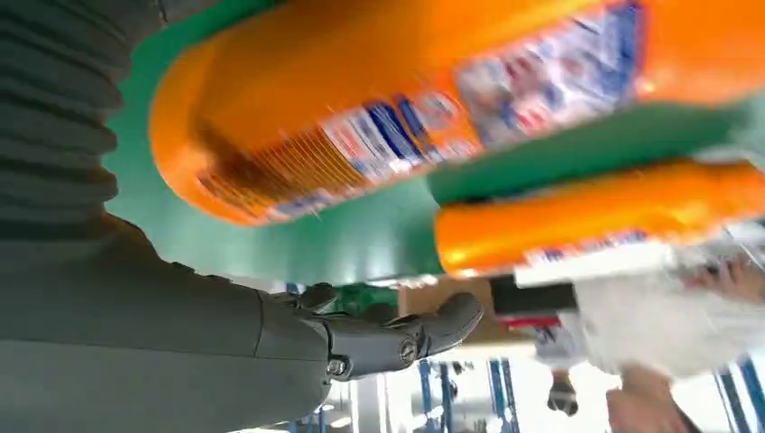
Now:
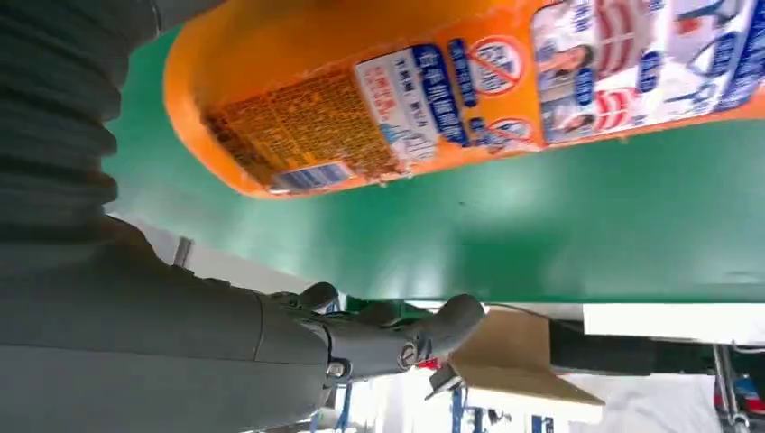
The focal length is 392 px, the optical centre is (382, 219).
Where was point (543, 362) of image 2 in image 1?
[489, 315]
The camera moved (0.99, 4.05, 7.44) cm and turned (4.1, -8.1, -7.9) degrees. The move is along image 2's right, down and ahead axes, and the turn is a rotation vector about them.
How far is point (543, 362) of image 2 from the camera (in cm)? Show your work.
In image 1: (489, 315)
Lens distortion: small
Corrected for the turn = (489, 315) rotated by (-4.1, 8.1, 7.9) degrees = (537, 370)
Disparity in y = 370 - 362 = 8 px, too small to triangulate
Estimated depth ~ 84.0 cm
